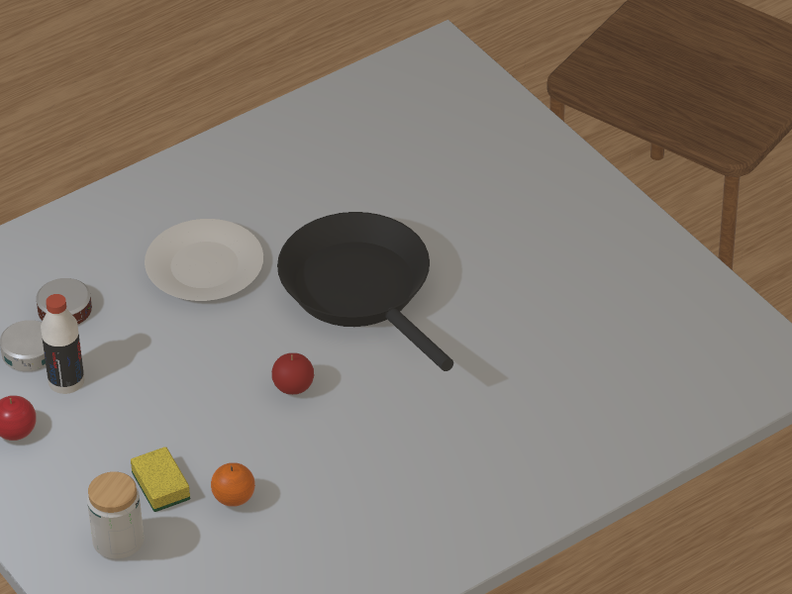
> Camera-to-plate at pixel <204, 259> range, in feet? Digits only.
16.2
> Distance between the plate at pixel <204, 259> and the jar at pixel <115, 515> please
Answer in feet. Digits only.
2.1
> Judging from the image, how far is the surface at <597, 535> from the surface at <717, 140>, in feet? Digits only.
2.5
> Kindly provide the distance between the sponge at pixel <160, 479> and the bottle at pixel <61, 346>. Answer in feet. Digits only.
0.9
